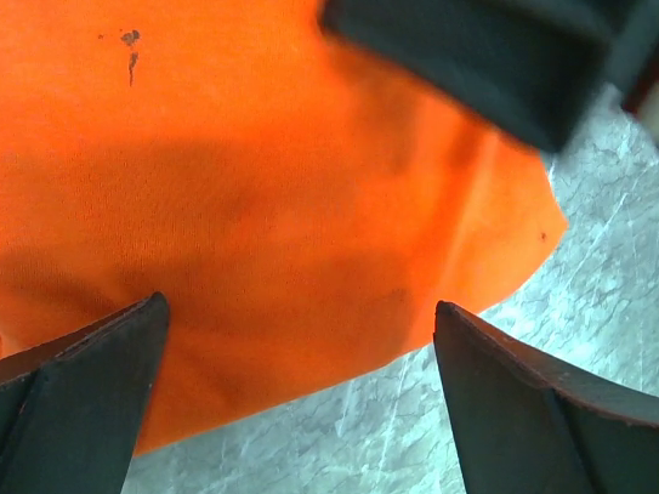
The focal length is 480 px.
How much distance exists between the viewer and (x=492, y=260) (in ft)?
0.712

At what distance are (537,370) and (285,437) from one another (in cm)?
12.4

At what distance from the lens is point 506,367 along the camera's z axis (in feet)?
0.306

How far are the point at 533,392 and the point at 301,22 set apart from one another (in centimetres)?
12.8

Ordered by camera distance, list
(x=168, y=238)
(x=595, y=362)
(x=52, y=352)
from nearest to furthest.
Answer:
(x=52, y=352) → (x=168, y=238) → (x=595, y=362)

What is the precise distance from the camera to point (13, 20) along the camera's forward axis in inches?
4.49

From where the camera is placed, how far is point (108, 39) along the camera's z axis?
12.6cm

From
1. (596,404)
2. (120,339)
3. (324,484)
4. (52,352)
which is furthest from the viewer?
(324,484)

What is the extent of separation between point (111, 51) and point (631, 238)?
328mm

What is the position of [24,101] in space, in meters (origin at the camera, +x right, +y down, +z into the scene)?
(-0.077, -0.037, 0.117)

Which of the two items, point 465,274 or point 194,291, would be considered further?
point 465,274

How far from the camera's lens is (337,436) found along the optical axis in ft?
0.661

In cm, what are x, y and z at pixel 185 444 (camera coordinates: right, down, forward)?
(-5.1, 7.0, 16.4)

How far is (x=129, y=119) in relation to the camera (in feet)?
0.432

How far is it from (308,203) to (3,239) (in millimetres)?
90

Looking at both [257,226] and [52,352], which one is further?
[257,226]

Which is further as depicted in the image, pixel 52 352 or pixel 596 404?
pixel 52 352

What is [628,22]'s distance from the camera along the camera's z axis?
0.087 meters

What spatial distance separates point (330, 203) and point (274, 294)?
37 mm

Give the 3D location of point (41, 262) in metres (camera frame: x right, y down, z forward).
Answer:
(-0.077, 0.004, 0.123)

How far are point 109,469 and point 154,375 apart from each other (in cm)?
3.5

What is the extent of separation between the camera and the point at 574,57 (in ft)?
0.312

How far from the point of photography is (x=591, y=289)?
11.81 inches
